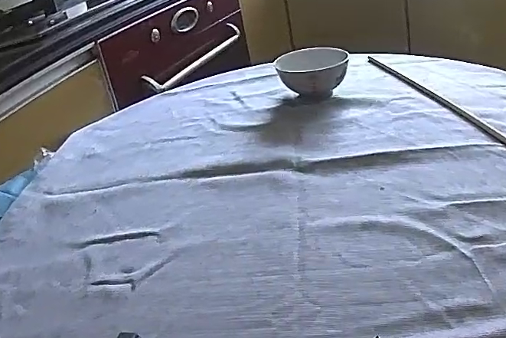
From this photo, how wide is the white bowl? Around 0.101 m.
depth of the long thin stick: Around 0.514 m.
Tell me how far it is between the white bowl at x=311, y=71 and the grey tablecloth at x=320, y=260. Around 0.337 m.
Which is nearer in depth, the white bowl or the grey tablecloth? The grey tablecloth.
